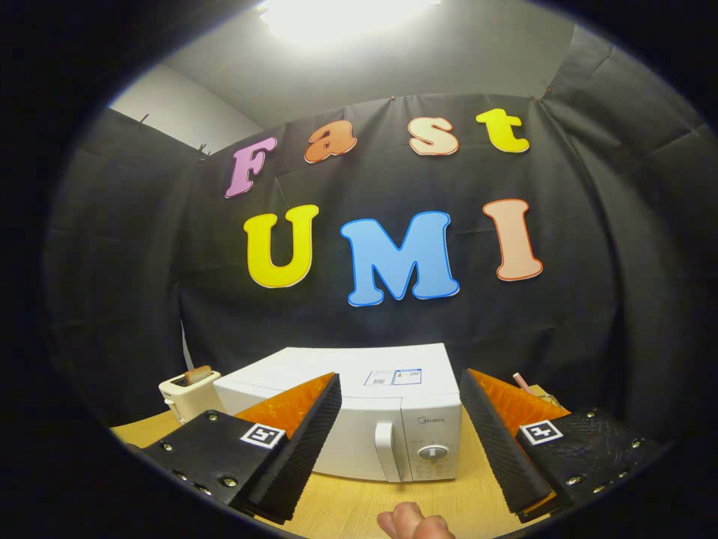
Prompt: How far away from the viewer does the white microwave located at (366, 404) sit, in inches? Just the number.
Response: 10.2

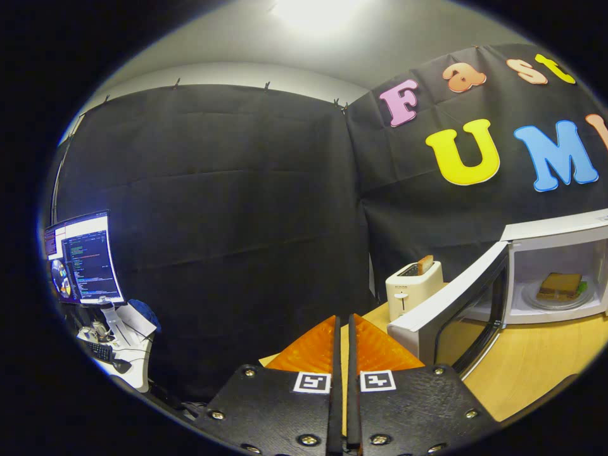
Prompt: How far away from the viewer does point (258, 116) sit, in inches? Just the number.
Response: 35.9

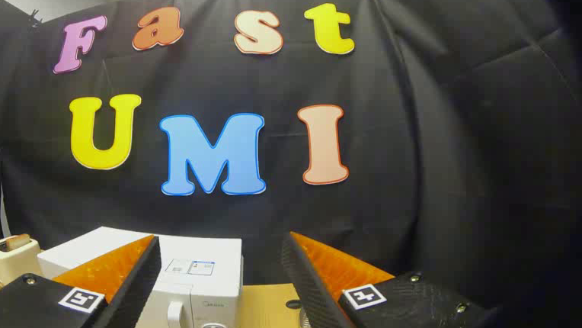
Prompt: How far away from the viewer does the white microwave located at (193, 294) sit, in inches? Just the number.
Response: 12.3

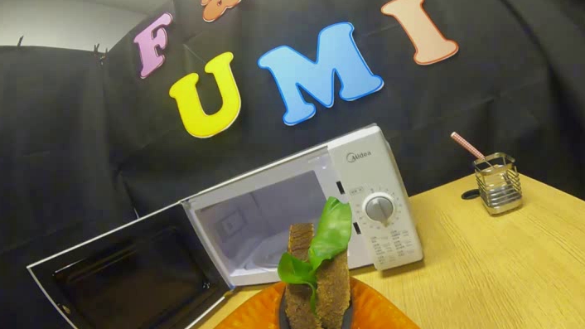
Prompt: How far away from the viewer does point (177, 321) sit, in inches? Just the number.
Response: 15.0

